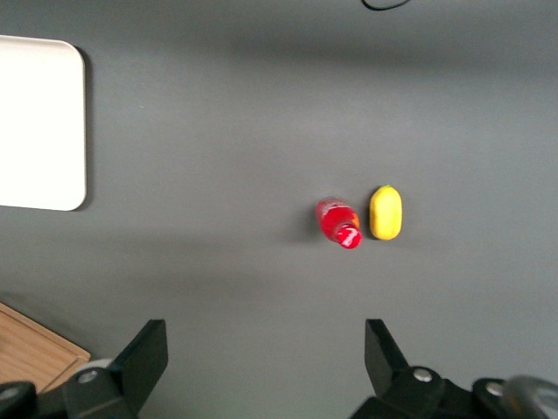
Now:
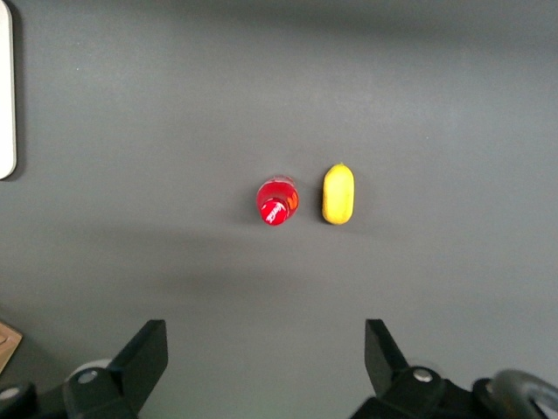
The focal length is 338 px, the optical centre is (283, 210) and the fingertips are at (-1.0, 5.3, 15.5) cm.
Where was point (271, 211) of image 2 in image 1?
[347, 236]
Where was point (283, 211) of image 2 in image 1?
[358, 236]
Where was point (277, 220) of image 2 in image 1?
[353, 244]
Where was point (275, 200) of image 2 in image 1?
[348, 226]
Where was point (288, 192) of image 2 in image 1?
[352, 216]
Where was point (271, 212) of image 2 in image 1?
[347, 238]
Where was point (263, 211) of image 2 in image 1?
[339, 236]
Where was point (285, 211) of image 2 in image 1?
[359, 235]
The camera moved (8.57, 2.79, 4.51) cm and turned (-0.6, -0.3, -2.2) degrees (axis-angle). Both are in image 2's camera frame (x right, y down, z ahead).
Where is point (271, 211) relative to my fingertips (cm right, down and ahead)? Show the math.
Same point in image 1: (347, 236)
Lens distortion: small
Without the rotation = (347, 236) rotated by (0.6, 0.3, 2.2) degrees = (348, 235)
Parallax in x = 348 - 271 = 77 px
Pixels from centre = 348 - 283 = 65 px
Depth = (focal length · move right - pixels from centre · move ahead) / parallax = (338 · 8.57 - 65 · 4.51) / 77 = (2896.66 - 293.15) / 77 = 2603.51 / 77 = 33.8 cm
Right of the camera = (x - centre x) · depth / focal length = (271 - 283) · 33.8 / 338 = -1.2 cm
Down from the camera = (y - centre y) · depth / focal length = (211 - 210) · 33.8 / 338 = 0.1 cm
From the fingertips = (right, down, depth) - fingertips = (-1.2, 0.1, 33.8) - (-1.0, 5.3, 15.5) = (-0.2, -5.2, 18.3) cm
Between the fingers? no
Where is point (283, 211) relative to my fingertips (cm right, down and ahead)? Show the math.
Same point in image 1: (358, 236)
Lens distortion: small
Without the rotation = (358, 236) rotated by (0.6, 0.3, 2.2) degrees = (359, 235)
Parallax in x = 359 - 283 = 76 px
Pixels from centre = 359 - 283 = 76 px
Depth = (focal length · move right - pixels from centre · move ahead) / parallax = (338 · 8.57 - 76 · 4.51) / 76 = (2896.66 - 342.76) / 76 = 2553.9 / 76 = 33.6 cm
Right of the camera = (x - centre x) · depth / focal length = (283 - 283) · 33.6 / 338 = 0.0 cm
Down from the camera = (y - centre y) · depth / focal length = (211 - 210) · 33.6 / 338 = 0.1 cm
From the fingertips = (right, down, depth) - fingertips = (0.0, 0.1, 33.6) - (-1.0, 5.3, 15.5) = (1.0, -5.2, 18.1) cm
Between the fingers? no
